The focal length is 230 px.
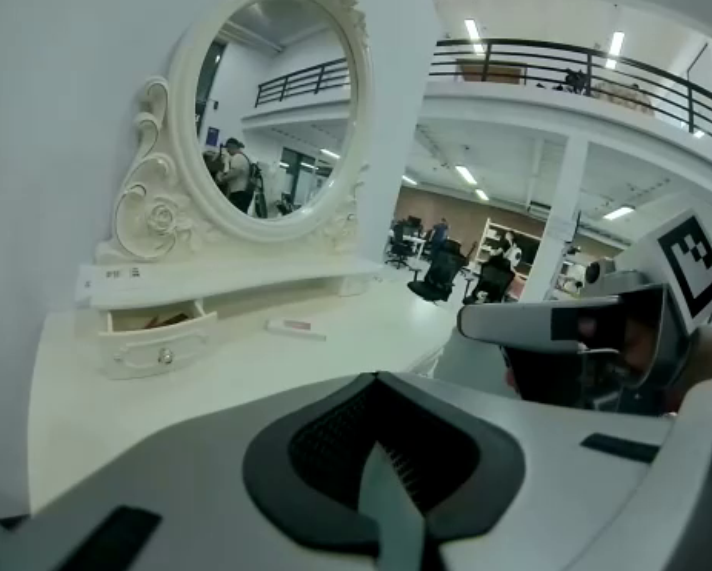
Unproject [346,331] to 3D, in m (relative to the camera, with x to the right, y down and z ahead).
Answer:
(-0.021, 0.106, 0.528)

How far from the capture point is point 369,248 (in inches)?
37.30

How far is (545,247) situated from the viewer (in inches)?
75.66

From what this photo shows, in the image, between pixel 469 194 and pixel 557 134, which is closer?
pixel 557 134

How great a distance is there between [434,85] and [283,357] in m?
3.466

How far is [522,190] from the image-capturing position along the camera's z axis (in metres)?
3.407

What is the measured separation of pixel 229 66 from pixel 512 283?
12.512 ft

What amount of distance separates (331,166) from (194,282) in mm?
511

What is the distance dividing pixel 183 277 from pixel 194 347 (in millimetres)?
139

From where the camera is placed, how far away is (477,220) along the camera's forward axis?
160.03 inches

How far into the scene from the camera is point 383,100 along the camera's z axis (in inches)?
25.13

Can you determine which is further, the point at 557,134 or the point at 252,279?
the point at 557,134

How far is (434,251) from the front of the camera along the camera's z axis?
328.9 centimetres

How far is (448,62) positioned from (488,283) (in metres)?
3.204

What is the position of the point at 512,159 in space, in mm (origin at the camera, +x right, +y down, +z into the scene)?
(2529, -2007, 2953)

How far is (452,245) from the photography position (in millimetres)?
3078

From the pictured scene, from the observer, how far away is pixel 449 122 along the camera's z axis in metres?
2.494

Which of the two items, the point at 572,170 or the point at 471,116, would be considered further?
the point at 471,116

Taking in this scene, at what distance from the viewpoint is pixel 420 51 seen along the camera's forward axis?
67.6cm

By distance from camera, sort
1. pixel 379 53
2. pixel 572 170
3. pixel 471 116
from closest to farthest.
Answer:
pixel 379 53, pixel 572 170, pixel 471 116

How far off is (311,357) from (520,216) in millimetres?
4860

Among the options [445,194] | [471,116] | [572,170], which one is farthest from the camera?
[445,194]

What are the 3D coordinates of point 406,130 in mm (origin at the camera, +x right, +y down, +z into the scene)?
(211, -656, 840)
